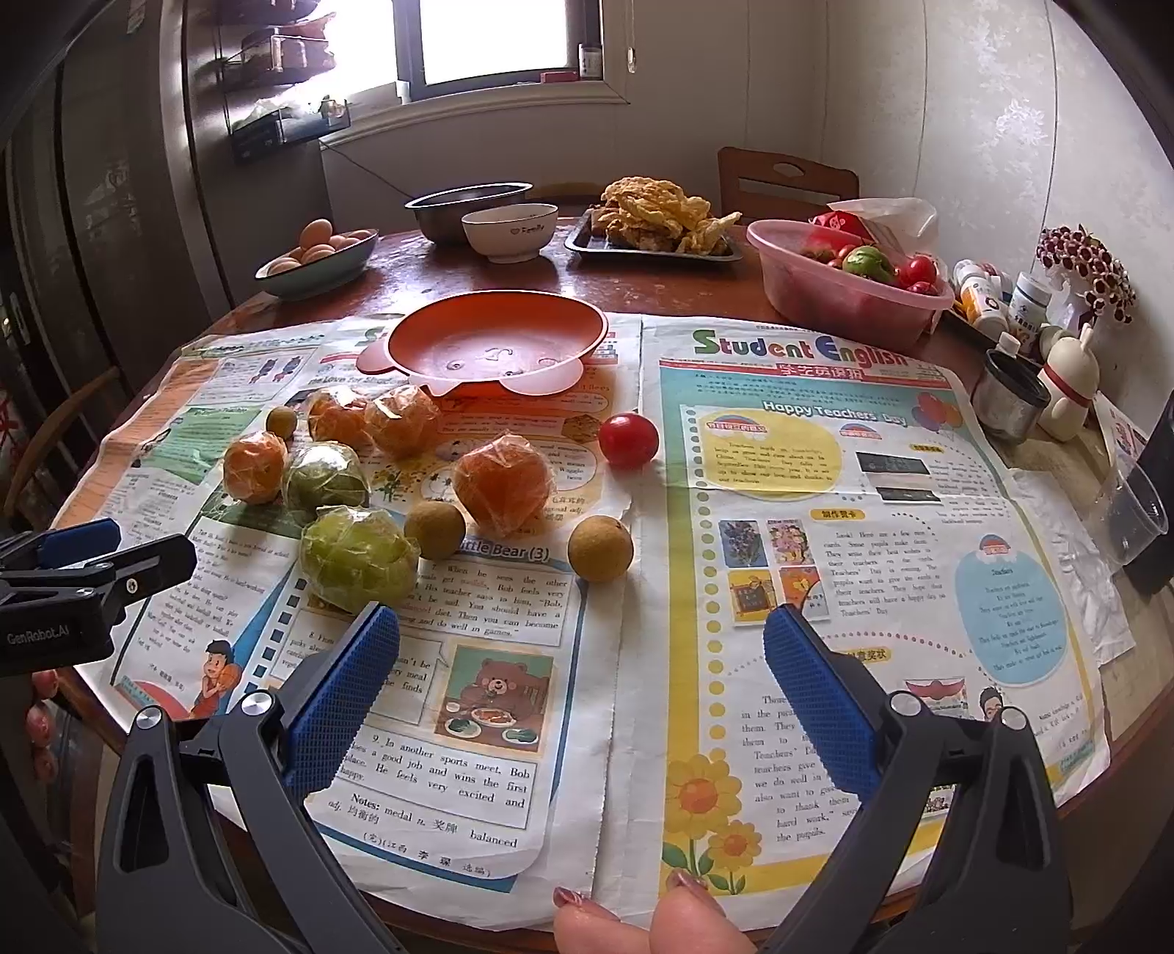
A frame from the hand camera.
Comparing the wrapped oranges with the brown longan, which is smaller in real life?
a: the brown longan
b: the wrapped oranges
a
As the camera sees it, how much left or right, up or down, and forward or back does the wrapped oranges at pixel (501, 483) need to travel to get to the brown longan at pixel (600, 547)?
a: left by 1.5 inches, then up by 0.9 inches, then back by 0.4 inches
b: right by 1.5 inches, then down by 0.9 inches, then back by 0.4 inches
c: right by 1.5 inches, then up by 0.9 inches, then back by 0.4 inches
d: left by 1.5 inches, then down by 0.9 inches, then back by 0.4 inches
b
